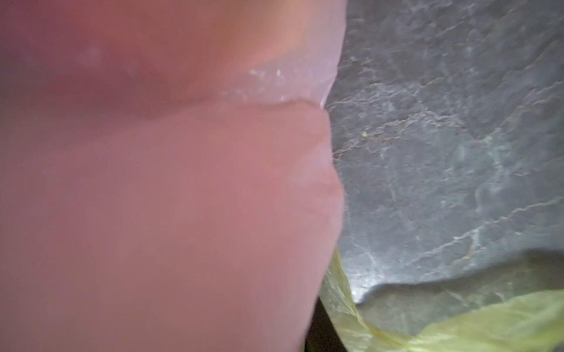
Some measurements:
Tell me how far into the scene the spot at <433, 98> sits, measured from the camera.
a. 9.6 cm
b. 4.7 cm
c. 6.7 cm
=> a.
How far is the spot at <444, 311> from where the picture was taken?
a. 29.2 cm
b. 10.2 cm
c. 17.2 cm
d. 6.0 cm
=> b.
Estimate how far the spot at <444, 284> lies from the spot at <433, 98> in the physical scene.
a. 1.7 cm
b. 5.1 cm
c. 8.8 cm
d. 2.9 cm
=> c.
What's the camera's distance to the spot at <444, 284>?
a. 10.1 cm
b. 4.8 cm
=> a.
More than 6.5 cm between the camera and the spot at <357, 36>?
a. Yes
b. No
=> a.
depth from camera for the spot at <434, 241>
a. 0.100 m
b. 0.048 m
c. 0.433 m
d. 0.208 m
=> a.
